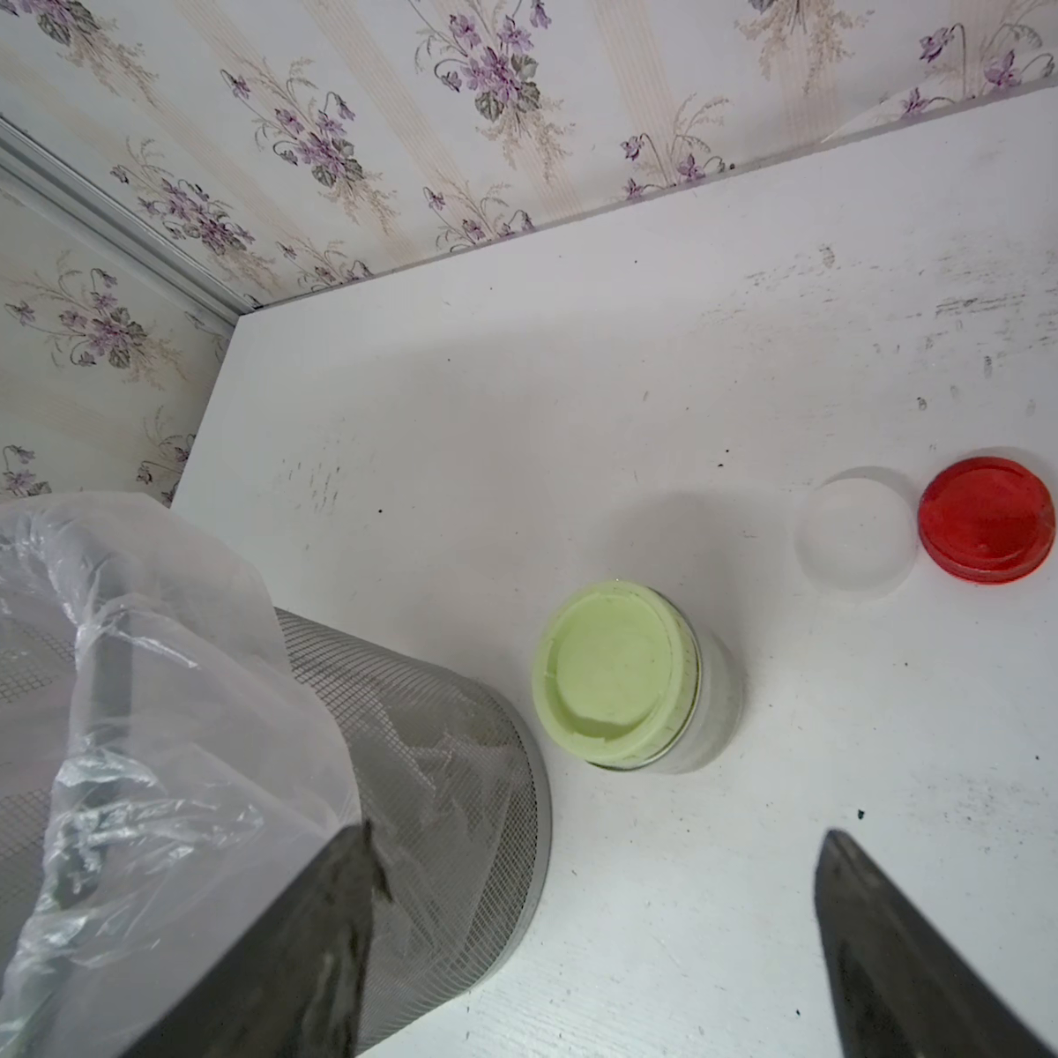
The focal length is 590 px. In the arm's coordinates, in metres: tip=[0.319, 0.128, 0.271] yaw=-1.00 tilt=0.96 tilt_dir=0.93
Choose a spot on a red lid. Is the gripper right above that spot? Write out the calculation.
Red lid: at (985, 509)
Going straight down, the gripper lands at: (815, 825)
Offset right in the image ≈ 0.108 m
Offset up in the image ≈ 0.146 m
Image right, in the arm's axes = (cos(yaw), sin(yaw)) = (cos(-1.00), sin(-1.00)) = (0.540, -0.841)
Image up, in the arm's axes = (-sin(yaw), cos(yaw)) = (0.841, 0.540)
Move = offset right × image right + offset up × image up = 0.108 × (0.540, -0.841) + 0.146 × (0.841, 0.540) = (0.181, -0.012) m
New position = tip + move = (0.319, 0.128) + (0.181, -0.012) = (0.500, 0.116) m
Distance to move = √(0.181² + (-0.012)²) = 0.181 m
Lined up (within 0.02 m)? 0.181 ≥ 0.02, so no
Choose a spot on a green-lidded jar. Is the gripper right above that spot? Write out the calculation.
Green-lidded jar: at (632, 677)
Going straight down, the gripper lands at: (815, 825)
Offset right in the image ≈ -0.059 m
Offset up in the image ≈ 0.059 m
Image right, in the arm's axes = (cos(yaw), sin(yaw)) = (cos(-1.00), sin(-1.00)) = (0.540, -0.841)
Image up, in the arm's axes = (-sin(yaw), cos(yaw)) = (0.841, 0.540)
Move = offset right × image right + offset up × image up = -0.059 × (0.540, -0.841) + 0.059 × (0.841, 0.540) = (0.018, 0.081) m
New position = tip + move = (0.319, 0.128) + (0.018, 0.081) = (0.337, 0.209) m
Distance to move = √(0.018² + 0.081²) = 0.083 m
Lined up (within 0.02 m)? 0.083 ≥ 0.02, so no
